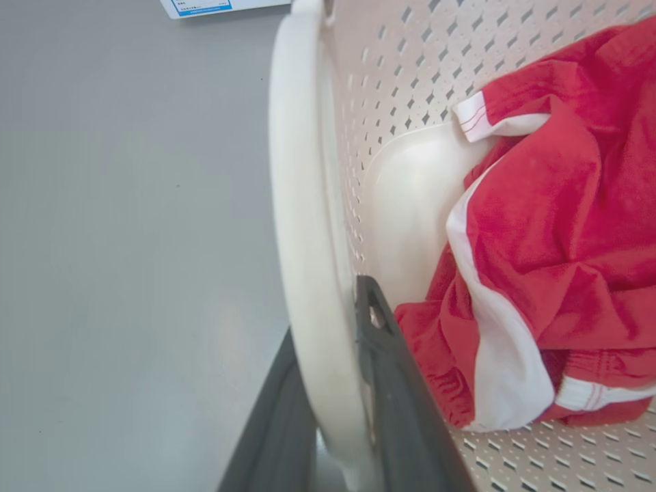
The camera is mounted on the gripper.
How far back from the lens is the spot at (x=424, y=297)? ~8.3in
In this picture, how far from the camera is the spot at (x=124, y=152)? ~10.7in
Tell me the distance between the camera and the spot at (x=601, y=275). ~6.0in
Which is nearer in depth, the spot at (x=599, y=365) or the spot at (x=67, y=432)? the spot at (x=599, y=365)
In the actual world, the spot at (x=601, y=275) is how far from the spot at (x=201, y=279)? ~9.9in
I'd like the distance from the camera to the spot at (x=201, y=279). ~10.2in
